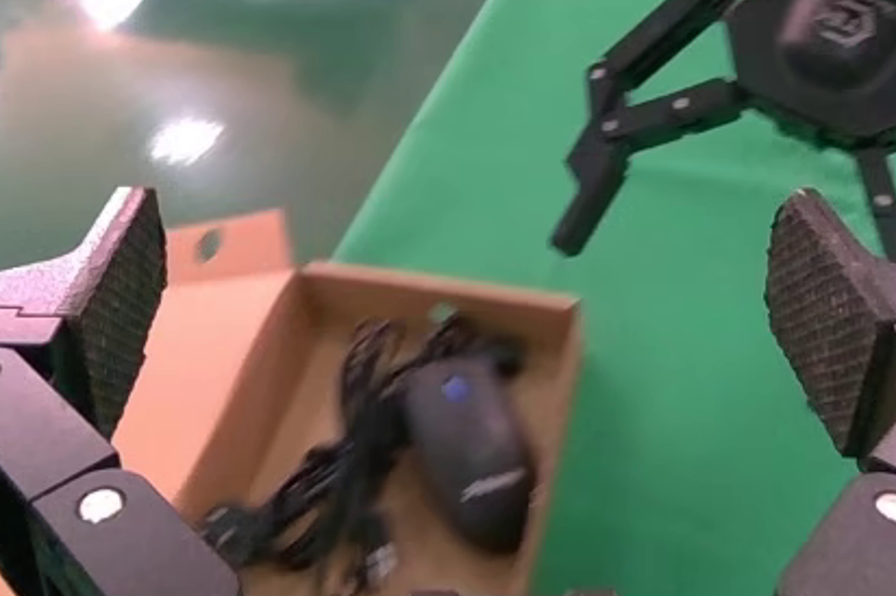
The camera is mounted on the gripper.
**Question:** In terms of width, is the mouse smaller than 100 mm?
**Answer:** yes

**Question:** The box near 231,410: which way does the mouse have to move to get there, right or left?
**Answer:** left

